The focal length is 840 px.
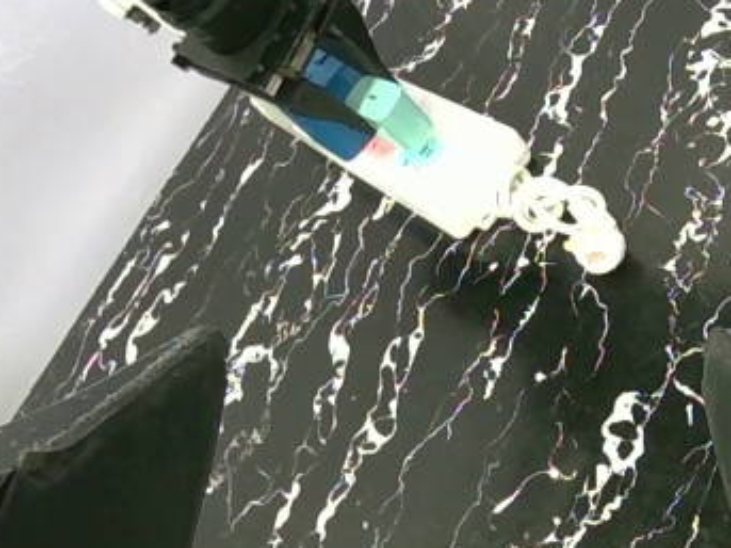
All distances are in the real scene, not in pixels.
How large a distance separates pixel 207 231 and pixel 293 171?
93mm

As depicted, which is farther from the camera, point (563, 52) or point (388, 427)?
point (563, 52)

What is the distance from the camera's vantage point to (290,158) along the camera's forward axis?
2.387 ft

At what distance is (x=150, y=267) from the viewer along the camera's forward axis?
2.512ft

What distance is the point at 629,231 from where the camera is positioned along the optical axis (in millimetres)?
484

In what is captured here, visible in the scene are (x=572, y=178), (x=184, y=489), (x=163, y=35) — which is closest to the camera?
(x=184, y=489)

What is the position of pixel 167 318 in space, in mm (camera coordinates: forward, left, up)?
(712, 160, -36)

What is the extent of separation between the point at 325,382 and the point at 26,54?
442mm

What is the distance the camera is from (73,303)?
84.8 centimetres

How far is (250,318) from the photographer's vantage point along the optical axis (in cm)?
64.9

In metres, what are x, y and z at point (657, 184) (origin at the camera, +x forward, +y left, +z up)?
(0.489, -0.177, 0.054)

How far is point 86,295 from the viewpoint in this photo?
33.18 inches

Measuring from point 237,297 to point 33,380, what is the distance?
0.272 m

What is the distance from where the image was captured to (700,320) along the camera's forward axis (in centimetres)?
43.0

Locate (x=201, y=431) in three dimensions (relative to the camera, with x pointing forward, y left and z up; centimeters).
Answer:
(14.3, 2.7, -2.6)

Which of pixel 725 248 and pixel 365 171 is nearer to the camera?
pixel 725 248

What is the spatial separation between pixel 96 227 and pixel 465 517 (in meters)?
0.537

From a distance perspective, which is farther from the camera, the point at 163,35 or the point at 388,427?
the point at 163,35

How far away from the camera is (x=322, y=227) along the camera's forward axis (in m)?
0.655

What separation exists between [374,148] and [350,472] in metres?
0.236

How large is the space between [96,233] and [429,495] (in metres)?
0.507

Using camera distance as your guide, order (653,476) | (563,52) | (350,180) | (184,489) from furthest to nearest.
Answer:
(350,180), (563,52), (653,476), (184,489)

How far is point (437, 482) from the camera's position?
1.569 feet
